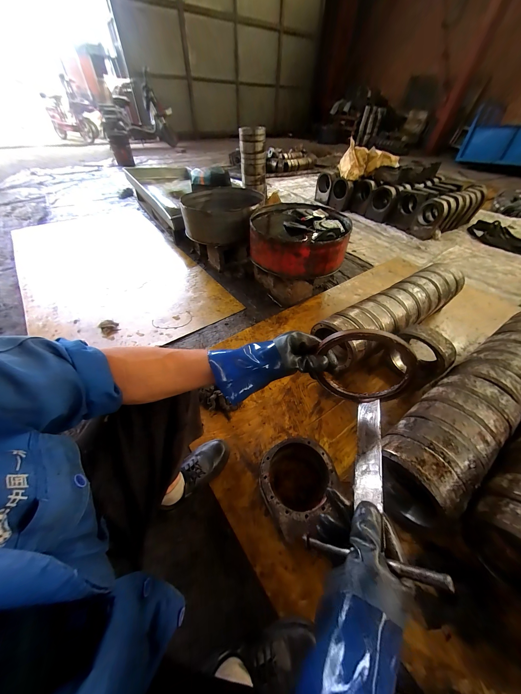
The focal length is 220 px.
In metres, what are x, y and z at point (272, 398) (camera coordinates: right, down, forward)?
(0.051, 0.214, 0.924)

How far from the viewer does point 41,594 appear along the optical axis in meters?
0.170

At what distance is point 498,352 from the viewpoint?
0.811 meters

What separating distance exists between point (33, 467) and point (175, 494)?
46.0cm

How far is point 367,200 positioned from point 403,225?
1.349 feet

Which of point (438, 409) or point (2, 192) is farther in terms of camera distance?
point (2, 192)

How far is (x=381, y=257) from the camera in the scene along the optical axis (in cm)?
177.0

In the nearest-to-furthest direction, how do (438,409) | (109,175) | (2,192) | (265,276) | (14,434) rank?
(14,434) → (438,409) → (265,276) → (2,192) → (109,175)

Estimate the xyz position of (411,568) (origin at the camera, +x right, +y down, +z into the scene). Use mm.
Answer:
(149, 219, 222)

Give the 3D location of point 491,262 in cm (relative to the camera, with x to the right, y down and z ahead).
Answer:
(171.4, -62.4, 166.5)

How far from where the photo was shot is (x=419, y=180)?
2089mm

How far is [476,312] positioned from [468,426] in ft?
3.446

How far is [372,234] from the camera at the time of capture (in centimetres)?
200.1

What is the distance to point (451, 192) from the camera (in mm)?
1937

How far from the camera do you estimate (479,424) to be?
628 millimetres

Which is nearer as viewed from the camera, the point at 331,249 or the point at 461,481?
the point at 461,481

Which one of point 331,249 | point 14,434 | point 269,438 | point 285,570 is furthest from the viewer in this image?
point 331,249

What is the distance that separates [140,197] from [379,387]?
2216mm

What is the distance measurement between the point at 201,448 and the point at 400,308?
3.240 ft

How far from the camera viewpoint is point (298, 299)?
51.76 inches

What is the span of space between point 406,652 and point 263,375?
73.5 cm

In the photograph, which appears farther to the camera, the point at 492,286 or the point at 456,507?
the point at 492,286

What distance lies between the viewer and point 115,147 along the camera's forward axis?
1.991 m
